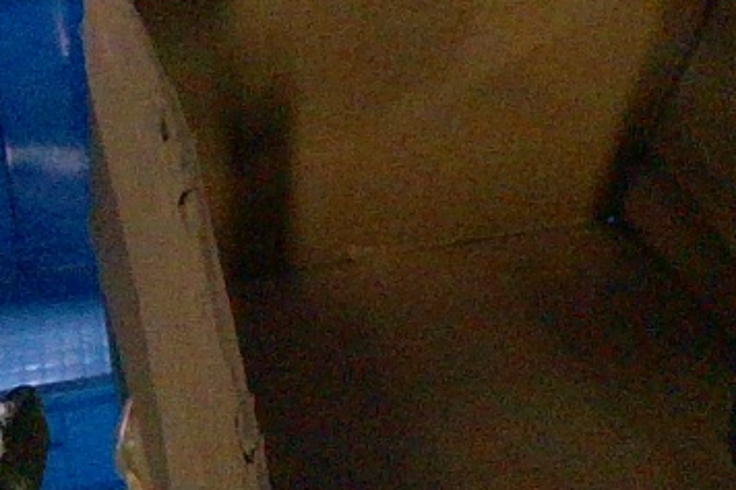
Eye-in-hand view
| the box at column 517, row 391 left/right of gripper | right |
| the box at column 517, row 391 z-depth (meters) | 0.41 |
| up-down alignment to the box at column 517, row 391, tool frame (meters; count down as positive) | 0.21 |
